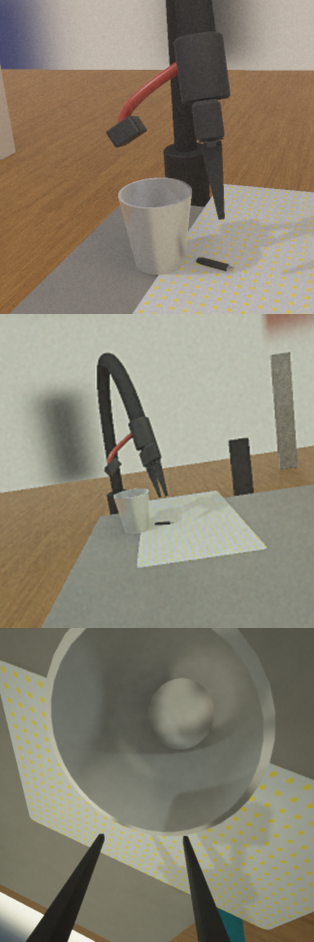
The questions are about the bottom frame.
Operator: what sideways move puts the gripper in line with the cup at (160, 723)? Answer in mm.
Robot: Around 13mm to the right.
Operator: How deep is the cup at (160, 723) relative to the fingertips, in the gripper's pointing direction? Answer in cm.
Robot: Roughly 6.0cm ahead of the tips.
